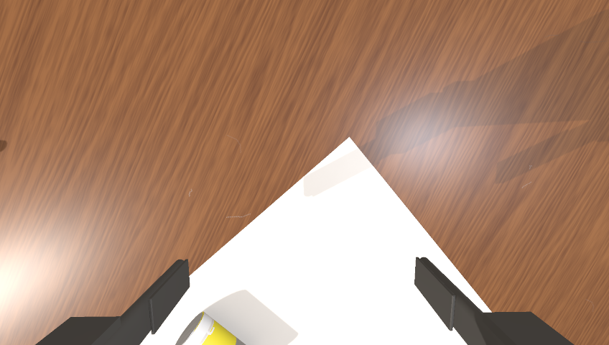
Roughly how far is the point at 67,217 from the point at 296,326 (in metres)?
0.169

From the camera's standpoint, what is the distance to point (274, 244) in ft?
0.591

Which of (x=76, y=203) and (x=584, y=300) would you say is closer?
(x=76, y=203)

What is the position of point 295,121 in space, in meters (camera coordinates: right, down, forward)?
(-0.006, -0.033, 0.170)

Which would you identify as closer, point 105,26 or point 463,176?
point 105,26

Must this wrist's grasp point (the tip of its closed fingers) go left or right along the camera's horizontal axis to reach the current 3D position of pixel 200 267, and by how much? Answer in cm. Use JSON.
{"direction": "left", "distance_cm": 7.0}

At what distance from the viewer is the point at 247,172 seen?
17.2 centimetres

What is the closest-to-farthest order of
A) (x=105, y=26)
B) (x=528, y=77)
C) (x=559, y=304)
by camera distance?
1. (x=105, y=26)
2. (x=528, y=77)
3. (x=559, y=304)

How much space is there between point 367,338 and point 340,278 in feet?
0.178

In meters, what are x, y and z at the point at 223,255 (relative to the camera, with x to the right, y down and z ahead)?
(-0.055, 0.056, 0.178)

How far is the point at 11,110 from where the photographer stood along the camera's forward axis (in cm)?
15.4

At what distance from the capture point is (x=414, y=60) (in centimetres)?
17.1

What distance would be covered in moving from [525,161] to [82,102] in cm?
29.5

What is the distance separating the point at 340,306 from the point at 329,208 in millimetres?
75

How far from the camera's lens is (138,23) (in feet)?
0.504

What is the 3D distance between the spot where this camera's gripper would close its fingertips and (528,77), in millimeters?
198

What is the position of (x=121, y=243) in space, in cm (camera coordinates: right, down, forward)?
(-12.0, 4.6, 17.1)

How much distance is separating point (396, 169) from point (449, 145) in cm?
4.0

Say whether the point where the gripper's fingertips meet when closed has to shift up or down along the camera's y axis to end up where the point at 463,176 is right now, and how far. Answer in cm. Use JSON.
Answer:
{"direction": "up", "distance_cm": 4.5}

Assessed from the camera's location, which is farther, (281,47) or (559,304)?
(559,304)

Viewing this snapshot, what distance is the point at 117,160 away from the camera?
0.537 feet

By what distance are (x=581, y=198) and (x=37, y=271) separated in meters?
0.383

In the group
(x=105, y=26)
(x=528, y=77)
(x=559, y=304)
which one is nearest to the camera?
(x=105, y=26)

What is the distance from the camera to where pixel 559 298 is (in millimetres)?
208

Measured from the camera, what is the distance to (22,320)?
6.80 inches

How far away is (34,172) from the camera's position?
0.160m

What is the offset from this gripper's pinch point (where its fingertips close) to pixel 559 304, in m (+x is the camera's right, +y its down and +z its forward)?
(0.203, 0.057, 0.081)
